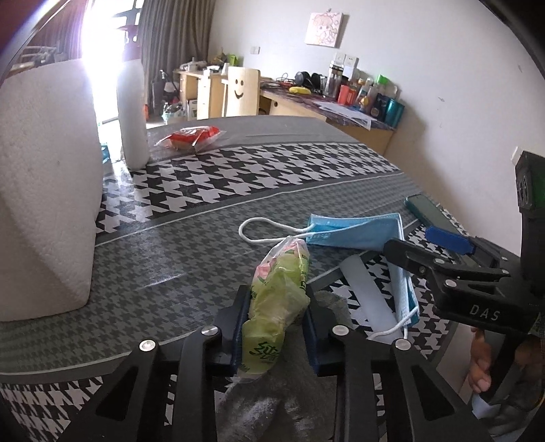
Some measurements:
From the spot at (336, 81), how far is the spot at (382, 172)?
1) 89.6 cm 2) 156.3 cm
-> 1
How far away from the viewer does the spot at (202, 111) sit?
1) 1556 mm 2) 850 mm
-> 1
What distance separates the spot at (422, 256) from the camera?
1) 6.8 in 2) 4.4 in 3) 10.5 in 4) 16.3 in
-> 2
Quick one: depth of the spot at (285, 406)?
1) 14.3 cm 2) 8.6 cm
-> 2
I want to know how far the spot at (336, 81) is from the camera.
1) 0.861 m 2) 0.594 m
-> 1
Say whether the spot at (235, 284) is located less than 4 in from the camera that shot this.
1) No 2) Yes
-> 1
